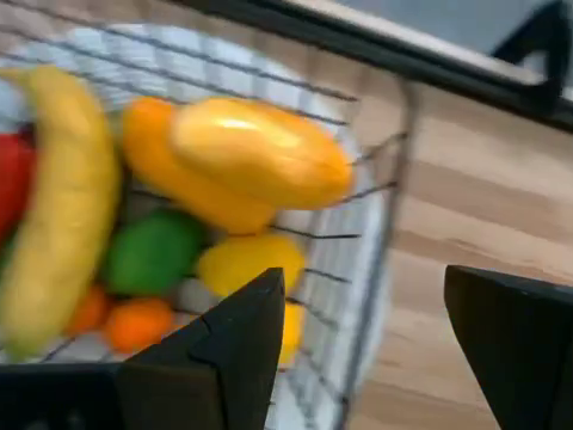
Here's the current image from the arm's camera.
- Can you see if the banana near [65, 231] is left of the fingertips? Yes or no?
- Yes
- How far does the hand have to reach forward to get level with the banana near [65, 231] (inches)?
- About 4.1in along the axis.
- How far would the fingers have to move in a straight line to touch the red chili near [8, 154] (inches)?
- Approximately 9.3in.
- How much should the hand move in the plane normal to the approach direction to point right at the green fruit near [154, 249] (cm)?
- The gripper should go 12.3cm left and 5.0cm down.
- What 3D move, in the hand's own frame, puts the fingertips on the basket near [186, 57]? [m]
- The gripper should go 0.126m left, 0.066m up and 0.234m forward.
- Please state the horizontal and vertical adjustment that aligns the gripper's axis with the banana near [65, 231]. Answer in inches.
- Shift 6.3in left and 1.1in down.
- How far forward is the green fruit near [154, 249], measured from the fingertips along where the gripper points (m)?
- It's 0.125m.
